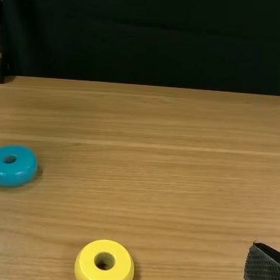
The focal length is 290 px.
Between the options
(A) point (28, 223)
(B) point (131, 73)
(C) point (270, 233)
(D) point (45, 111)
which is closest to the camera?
(A) point (28, 223)

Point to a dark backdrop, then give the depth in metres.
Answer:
(170,34), 0.673 metres

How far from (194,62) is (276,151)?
1.069ft

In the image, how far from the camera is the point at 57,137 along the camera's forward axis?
0.411m

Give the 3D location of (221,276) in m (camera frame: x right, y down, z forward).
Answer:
(0.072, 0.122, 0.261)

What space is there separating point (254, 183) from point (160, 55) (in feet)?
1.353

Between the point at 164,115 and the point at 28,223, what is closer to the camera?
the point at 28,223

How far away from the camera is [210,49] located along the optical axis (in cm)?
69.3

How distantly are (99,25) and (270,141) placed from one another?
431mm

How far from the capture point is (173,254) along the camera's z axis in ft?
0.895

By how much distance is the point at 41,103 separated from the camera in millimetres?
494

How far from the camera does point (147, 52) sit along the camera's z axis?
27.14 inches

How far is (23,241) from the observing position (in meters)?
0.256

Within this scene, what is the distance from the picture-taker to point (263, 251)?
88 millimetres

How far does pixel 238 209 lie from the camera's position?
340mm

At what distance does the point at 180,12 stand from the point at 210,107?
0.768 ft

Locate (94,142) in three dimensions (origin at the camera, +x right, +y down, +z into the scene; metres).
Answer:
(-0.065, 0.004, 0.413)
